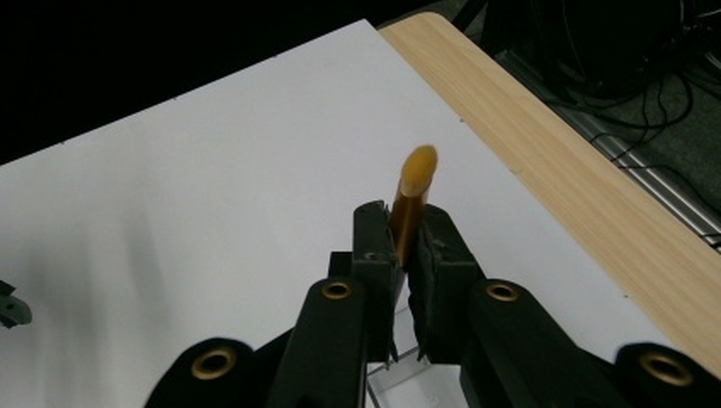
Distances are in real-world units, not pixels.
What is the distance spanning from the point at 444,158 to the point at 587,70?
4.216 ft

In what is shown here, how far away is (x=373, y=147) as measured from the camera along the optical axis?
0.360m

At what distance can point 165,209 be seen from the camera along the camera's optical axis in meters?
0.345

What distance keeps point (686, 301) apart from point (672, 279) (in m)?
0.018

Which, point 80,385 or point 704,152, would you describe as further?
point 704,152

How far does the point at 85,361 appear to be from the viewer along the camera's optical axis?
0.280m

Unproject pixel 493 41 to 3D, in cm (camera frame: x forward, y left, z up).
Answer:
(142.9, -52.0, 63.0)

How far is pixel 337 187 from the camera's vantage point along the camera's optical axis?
34.0 centimetres

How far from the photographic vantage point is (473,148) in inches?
13.78

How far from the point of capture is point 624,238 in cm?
32.0

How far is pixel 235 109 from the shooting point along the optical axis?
0.402 metres

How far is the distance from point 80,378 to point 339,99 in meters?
0.329

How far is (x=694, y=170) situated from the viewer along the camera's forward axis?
120.6cm

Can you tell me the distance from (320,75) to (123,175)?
0.231 m

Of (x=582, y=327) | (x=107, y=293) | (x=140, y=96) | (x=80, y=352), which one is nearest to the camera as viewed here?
(x=582, y=327)

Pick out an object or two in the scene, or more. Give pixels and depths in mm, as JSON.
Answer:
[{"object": "yellow-tipped stick", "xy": [414, 192], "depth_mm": 83}]

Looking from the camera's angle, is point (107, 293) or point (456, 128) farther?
point (456, 128)

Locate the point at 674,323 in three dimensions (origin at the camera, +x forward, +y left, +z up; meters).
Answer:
(0.282, -0.242, -0.093)
